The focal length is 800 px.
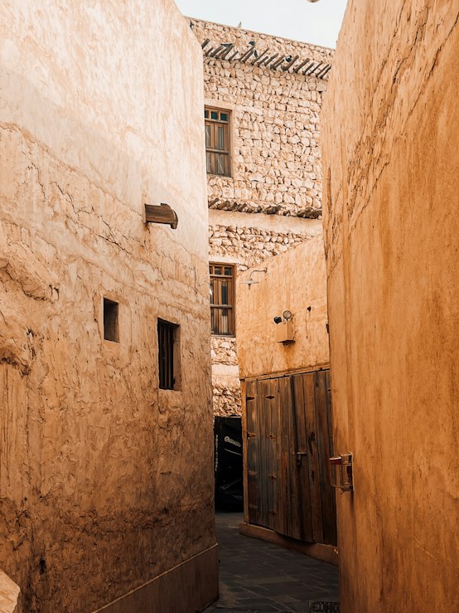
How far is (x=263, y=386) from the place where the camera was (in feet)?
37.5

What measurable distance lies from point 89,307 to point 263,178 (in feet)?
40.8

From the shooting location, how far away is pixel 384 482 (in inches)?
141

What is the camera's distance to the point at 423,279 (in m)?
2.67

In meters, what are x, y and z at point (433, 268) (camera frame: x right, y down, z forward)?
(0.62, -0.11, 2.52)

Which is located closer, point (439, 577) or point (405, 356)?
point (439, 577)

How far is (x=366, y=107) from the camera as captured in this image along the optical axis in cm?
418

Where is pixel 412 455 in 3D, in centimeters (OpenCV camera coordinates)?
(66, 54, 291)

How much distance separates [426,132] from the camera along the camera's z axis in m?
2.64

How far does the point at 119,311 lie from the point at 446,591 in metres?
3.66

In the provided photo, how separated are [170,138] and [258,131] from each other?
10433 millimetres

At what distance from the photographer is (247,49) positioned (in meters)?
17.2

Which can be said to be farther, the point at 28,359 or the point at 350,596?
the point at 350,596

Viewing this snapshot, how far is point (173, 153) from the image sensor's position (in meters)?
7.21

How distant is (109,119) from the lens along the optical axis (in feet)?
18.5

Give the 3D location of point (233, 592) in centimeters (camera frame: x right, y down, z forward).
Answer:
(4, 286, 788)

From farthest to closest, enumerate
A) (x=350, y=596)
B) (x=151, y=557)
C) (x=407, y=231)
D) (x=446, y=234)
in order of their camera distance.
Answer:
1. (x=151, y=557)
2. (x=350, y=596)
3. (x=407, y=231)
4. (x=446, y=234)

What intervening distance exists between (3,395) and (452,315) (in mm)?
2415

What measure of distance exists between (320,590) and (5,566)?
487 cm

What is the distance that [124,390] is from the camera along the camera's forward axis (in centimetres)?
560

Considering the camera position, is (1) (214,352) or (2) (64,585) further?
(1) (214,352)

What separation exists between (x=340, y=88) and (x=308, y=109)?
42.6 ft

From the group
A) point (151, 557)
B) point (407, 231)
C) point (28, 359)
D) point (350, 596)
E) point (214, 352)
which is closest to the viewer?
point (407, 231)
